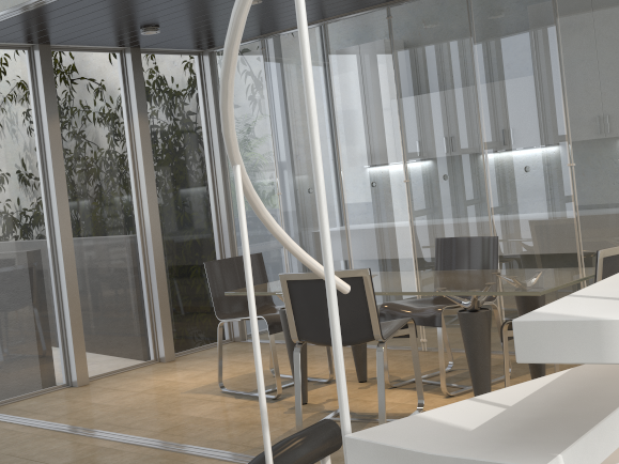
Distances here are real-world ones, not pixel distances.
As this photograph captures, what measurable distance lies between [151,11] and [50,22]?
70cm

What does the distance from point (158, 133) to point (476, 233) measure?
116 inches

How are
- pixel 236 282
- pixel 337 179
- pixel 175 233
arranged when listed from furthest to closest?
pixel 175 233 → pixel 337 179 → pixel 236 282

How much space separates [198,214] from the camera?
28.1ft

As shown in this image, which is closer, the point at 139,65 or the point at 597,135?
the point at 597,135

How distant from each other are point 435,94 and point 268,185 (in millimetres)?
1850

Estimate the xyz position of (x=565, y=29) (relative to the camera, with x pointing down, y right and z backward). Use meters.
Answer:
(-1.35, 1.70, -6.40)

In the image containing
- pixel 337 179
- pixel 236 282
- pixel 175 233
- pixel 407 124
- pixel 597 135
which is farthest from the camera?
pixel 175 233

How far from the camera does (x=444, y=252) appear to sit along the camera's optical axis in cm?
657

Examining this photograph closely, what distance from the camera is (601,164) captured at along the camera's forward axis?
637 centimetres

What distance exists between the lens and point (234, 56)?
5.97 ft

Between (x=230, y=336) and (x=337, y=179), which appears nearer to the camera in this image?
(x=337, y=179)

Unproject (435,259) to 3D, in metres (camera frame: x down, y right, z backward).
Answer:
(0.19, 0.87, -6.62)

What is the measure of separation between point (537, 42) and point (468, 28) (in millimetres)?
574

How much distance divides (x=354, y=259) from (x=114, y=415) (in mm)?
2483

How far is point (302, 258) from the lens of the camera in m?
2.59

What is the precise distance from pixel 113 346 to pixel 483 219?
3.16 metres

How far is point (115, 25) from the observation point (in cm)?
681

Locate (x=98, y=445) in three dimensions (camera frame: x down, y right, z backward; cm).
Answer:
(126, -124, -555)

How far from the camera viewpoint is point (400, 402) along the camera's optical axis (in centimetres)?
589

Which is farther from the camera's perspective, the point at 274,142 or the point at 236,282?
the point at 274,142

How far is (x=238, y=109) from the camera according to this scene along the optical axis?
846cm

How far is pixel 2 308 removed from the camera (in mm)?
7014
